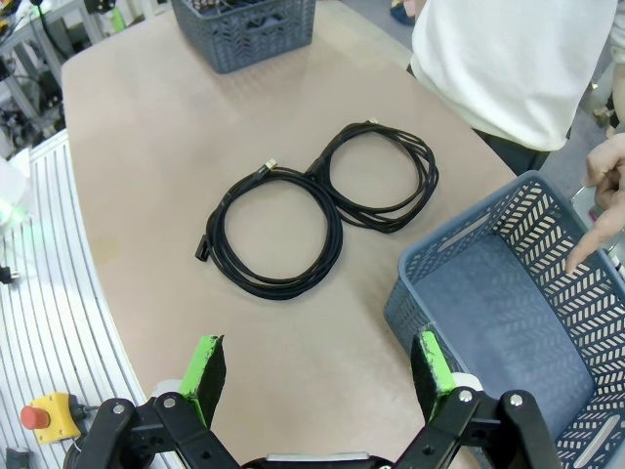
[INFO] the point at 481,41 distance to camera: 426 mm.
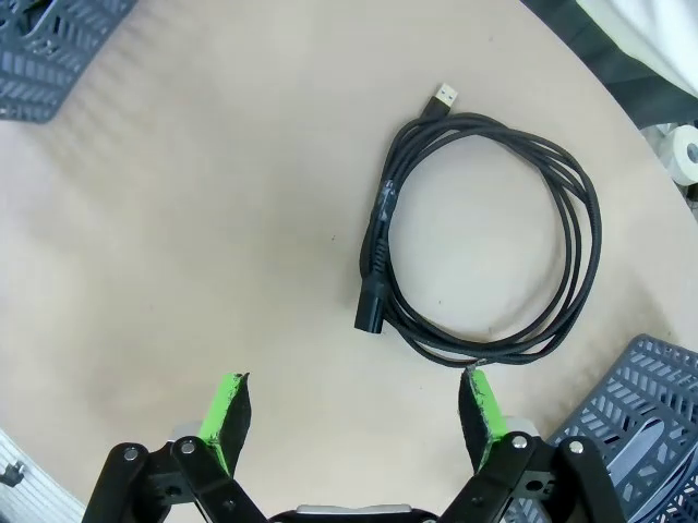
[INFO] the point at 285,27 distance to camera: 225 mm.
